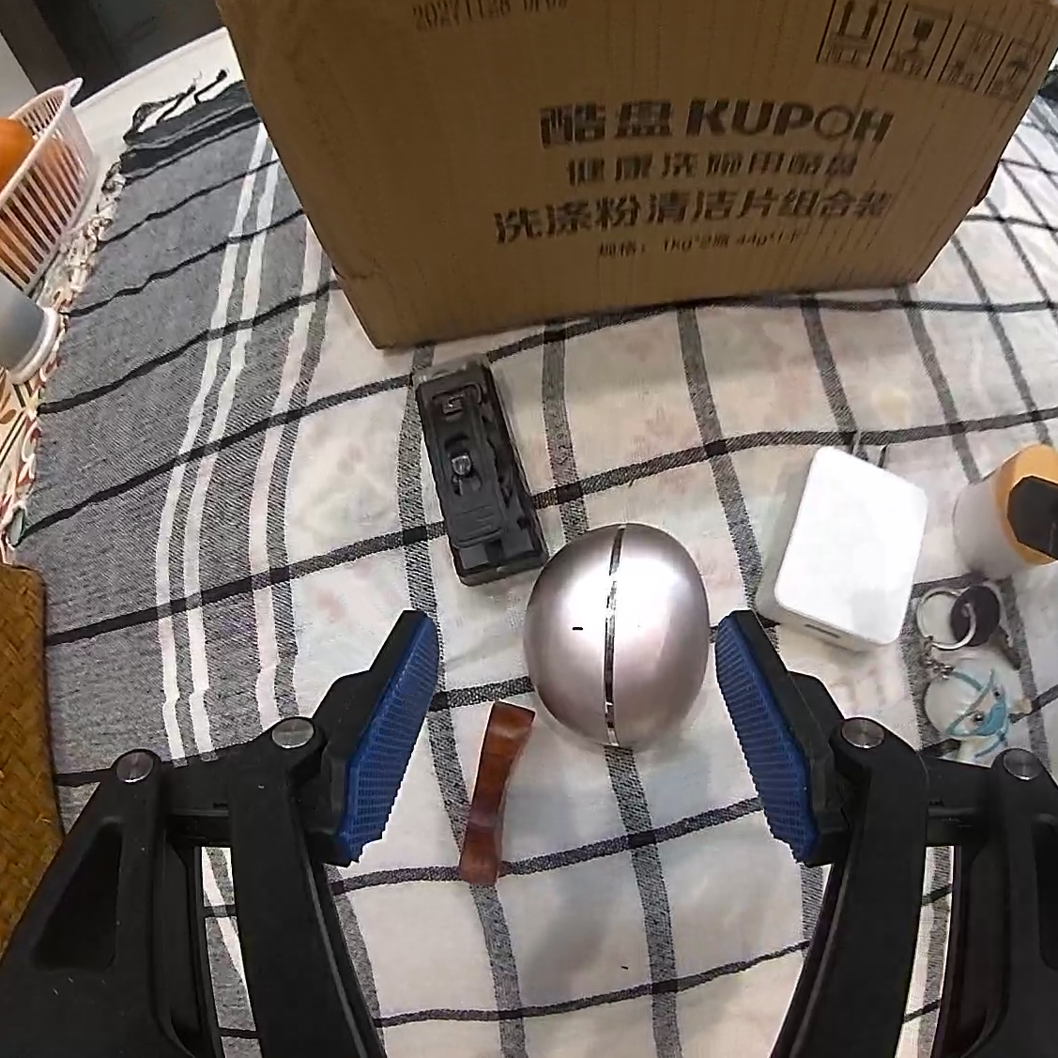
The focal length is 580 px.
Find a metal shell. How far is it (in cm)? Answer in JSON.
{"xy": [616, 636], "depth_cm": 14.4}
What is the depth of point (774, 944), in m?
0.13
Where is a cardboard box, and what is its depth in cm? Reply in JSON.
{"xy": [631, 148], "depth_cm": 13.4}
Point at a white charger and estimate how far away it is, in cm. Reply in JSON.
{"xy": [847, 560], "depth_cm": 15.6}
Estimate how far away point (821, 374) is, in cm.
20.2
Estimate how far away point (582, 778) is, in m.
0.16
